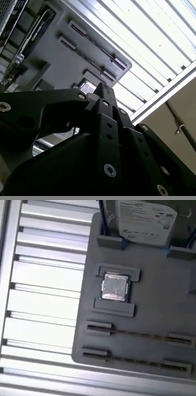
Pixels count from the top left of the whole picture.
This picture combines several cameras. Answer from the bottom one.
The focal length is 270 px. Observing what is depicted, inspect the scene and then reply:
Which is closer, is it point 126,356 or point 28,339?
point 126,356

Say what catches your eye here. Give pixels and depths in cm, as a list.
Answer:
- small square chip (115, 287): 36.0 cm
- ram (140, 334): 36.0 cm

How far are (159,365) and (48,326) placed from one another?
6.33 inches

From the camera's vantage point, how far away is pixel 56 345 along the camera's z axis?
37.9 cm

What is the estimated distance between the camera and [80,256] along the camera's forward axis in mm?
386

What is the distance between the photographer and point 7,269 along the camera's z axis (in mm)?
395

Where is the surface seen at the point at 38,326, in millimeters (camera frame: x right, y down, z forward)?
(-80, 39, 384)

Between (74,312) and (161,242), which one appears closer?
(161,242)

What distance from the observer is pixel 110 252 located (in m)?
0.376

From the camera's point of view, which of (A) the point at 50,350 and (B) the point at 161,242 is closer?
(B) the point at 161,242

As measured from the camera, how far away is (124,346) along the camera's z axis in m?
0.362

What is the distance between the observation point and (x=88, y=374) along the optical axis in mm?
371

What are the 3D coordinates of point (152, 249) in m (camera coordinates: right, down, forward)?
(0.074, -0.064, 0.370)

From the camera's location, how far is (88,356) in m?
0.360

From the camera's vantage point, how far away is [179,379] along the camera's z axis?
1.171 feet

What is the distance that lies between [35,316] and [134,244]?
16.6 centimetres

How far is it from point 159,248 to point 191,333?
0.123 m

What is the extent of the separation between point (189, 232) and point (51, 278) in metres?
0.191
